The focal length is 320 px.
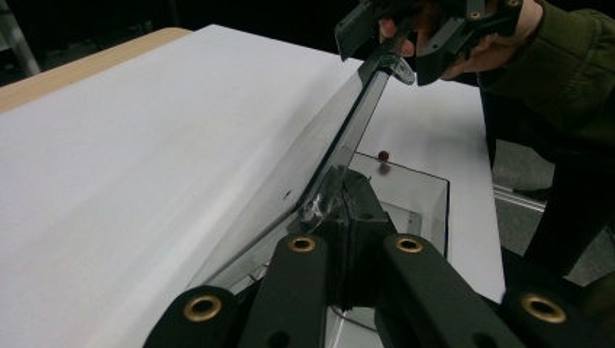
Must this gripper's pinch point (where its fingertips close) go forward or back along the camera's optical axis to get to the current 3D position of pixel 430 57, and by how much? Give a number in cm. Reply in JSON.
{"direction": "forward", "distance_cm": 7.6}

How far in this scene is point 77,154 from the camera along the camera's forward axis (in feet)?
0.975

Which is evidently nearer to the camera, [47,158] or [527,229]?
[47,158]

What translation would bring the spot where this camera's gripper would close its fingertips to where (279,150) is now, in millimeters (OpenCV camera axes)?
(-39, -33, 217)

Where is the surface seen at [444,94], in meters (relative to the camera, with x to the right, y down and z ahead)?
(0.204, -0.119, 0.469)

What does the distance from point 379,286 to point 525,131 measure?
1.321 feet

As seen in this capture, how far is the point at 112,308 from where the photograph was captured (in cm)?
19.6

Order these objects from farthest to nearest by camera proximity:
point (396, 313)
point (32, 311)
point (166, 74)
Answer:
point (166, 74) → point (32, 311) → point (396, 313)

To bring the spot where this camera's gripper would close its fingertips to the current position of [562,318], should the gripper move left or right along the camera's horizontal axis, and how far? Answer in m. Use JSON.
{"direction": "right", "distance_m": 0.033}

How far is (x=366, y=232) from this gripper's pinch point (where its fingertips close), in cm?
3.8

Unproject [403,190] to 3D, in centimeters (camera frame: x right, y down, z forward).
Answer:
(8.3, 1.4, 27.3)

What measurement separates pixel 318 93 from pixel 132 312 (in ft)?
1.089

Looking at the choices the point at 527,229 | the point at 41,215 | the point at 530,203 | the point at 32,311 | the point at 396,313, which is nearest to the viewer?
the point at 396,313

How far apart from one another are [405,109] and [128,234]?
13.80 inches

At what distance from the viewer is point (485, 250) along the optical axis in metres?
0.260

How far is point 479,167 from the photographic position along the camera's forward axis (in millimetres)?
345

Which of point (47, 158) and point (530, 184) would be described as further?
point (530, 184)

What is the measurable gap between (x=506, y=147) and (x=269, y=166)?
1.624 meters

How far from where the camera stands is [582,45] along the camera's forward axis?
274 millimetres

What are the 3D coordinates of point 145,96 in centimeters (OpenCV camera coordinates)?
(-19.9, -9.6, 38.4)

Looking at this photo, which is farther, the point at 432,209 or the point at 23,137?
the point at 23,137

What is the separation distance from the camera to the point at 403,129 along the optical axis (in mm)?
385

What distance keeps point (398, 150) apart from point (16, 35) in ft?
6.730

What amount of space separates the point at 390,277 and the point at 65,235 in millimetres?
256

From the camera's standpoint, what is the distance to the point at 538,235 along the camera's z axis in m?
0.459

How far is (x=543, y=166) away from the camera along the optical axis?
4.833 ft

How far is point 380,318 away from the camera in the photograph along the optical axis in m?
0.076
